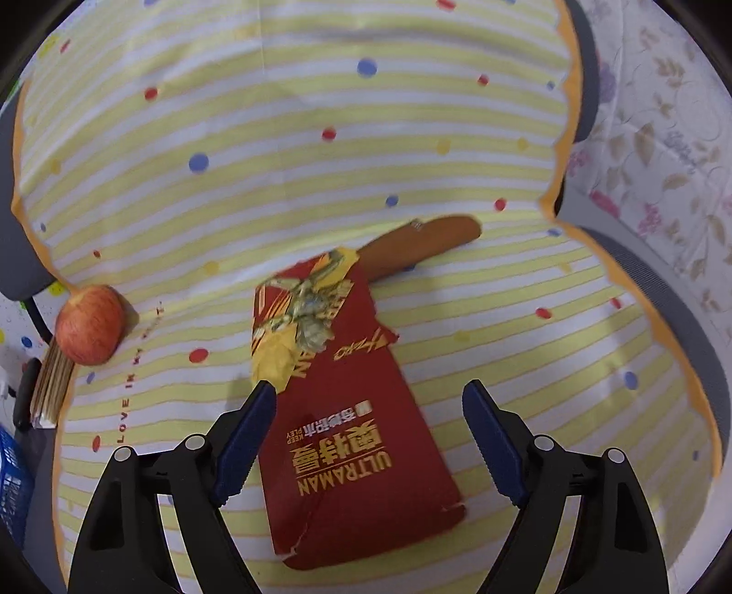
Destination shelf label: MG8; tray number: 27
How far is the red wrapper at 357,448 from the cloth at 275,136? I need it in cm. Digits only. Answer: 19.6
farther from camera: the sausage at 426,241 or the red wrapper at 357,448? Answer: sausage
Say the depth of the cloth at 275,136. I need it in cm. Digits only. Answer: 16.2
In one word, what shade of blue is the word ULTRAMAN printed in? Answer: Gold
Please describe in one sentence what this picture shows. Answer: A two-fingered gripper is positioned above a red Ultraman wrapper on a striped, dotted cloth, with a brown elongated object behind the wrapper and a round reddish fruit to the left.
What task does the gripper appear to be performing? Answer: Reaching for a red wrapper
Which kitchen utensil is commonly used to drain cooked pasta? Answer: A colander
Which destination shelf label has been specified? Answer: MG8
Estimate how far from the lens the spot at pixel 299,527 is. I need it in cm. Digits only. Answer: 8.8
